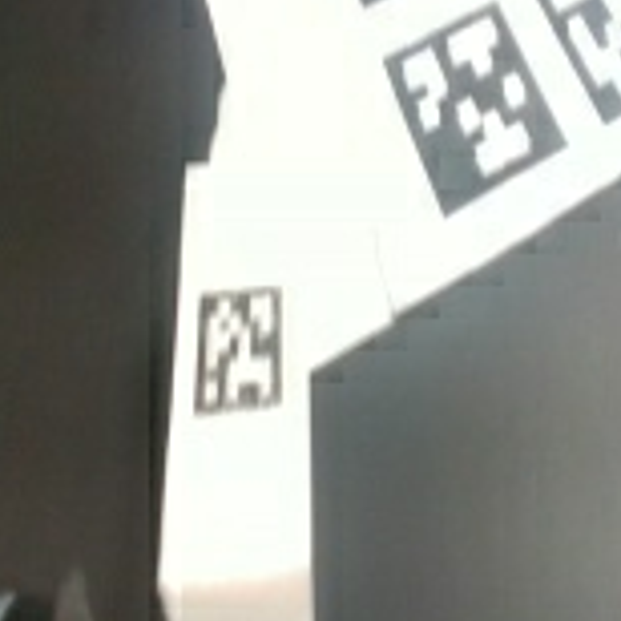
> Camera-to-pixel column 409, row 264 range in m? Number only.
0.192
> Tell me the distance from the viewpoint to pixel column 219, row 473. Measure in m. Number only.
0.139
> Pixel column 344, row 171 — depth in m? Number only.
0.207
